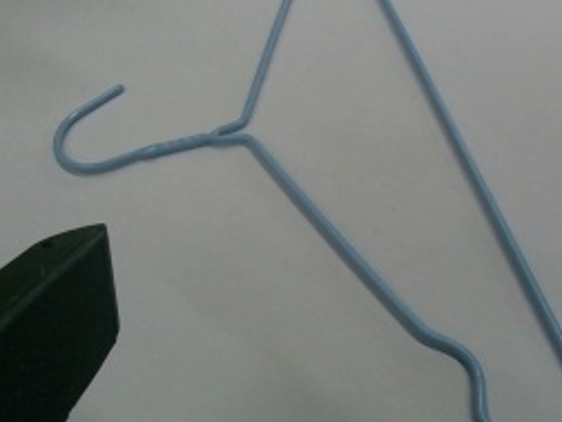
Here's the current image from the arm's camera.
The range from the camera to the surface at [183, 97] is 10.7 inches.
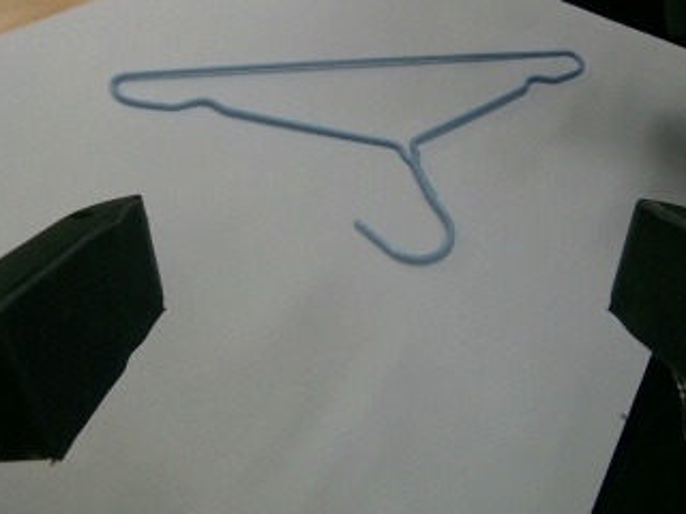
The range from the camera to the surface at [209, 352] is 9.2 inches.
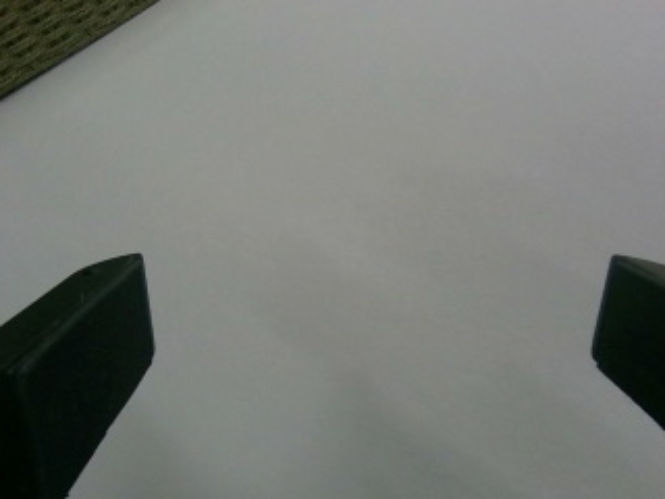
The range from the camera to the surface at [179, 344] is 8.4 inches.
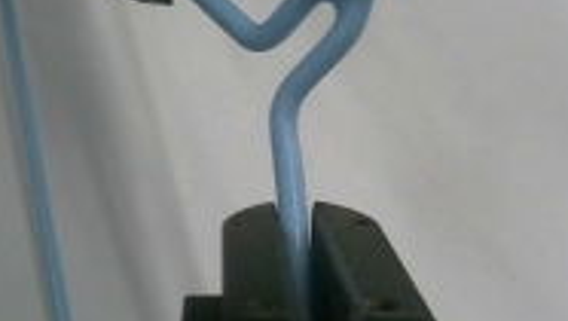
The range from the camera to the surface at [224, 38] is 11.0 inches.
